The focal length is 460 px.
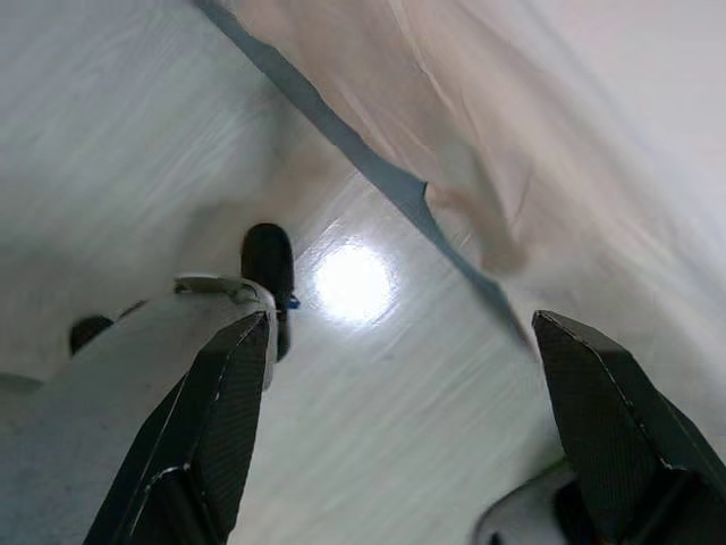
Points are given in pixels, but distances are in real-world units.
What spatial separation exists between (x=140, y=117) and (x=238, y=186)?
0.156 metres

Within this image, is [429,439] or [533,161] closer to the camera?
[533,161]

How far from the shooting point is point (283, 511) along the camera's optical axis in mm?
721

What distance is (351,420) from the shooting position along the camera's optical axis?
2.336 ft

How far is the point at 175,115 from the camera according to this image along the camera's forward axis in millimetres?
608

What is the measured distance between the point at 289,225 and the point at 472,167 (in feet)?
1.371

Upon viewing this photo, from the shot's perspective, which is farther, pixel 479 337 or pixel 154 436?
pixel 479 337

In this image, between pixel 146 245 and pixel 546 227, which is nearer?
pixel 546 227

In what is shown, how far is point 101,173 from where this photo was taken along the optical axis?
2.004ft

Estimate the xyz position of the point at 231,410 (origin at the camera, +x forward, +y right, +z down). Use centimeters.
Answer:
(8.5, -2.4, 2.6)

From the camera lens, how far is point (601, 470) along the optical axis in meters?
0.084

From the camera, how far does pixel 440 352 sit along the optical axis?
27.92 inches

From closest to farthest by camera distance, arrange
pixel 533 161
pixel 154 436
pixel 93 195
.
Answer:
pixel 154 436, pixel 533 161, pixel 93 195

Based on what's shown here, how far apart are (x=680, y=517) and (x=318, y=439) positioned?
693 mm

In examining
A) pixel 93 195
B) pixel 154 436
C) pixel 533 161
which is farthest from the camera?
pixel 93 195

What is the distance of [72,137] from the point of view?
1.971 feet

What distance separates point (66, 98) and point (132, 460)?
681 millimetres

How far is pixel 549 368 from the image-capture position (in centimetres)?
10.7

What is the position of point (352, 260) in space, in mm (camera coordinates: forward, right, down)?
(671, -16, -11)

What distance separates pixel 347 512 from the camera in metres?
0.728

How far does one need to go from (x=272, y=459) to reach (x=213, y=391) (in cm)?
69.7

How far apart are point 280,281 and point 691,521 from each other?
573 millimetres

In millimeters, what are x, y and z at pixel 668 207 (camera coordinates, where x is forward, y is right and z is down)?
(204, 136, -27)
